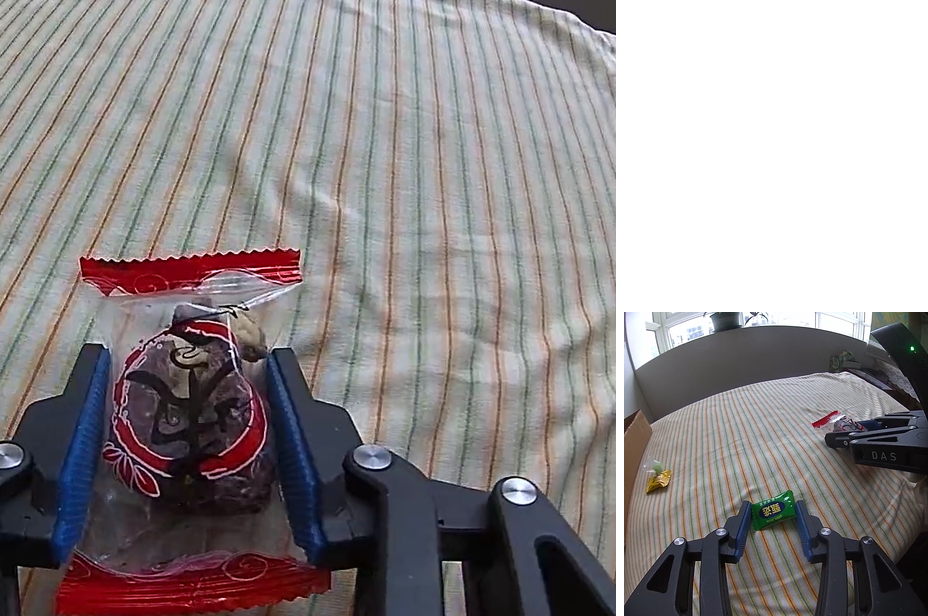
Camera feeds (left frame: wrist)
**I'd like the distance from the camera to the spot at pixel (335, 354).**
0.137 m

**Tell me whether the spot at pixel (32, 552) is closer to the camera than the spot at pixel (199, 23). True or false?**
true

**distance from the spot at pixel (32, 552) to the spot at pixel (335, 354)?**
0.091 m

